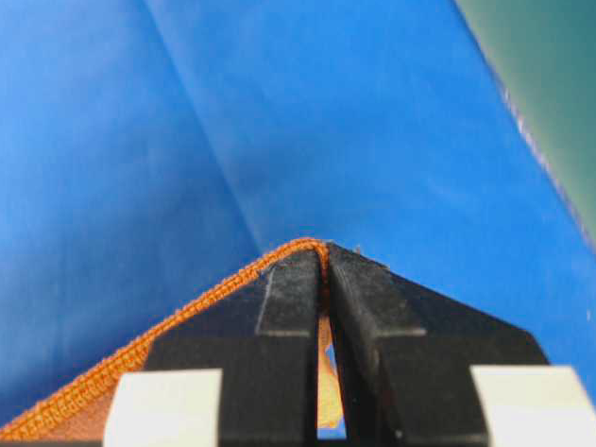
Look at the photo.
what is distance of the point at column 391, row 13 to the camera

0.350 m

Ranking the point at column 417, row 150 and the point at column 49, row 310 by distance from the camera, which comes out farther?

the point at column 417, row 150

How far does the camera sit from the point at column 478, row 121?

0.339 m

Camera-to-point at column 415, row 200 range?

0.322 m

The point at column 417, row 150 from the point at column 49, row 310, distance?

0.203 m

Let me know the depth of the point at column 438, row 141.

0.334 m

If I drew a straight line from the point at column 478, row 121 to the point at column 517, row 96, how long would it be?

0.023 m

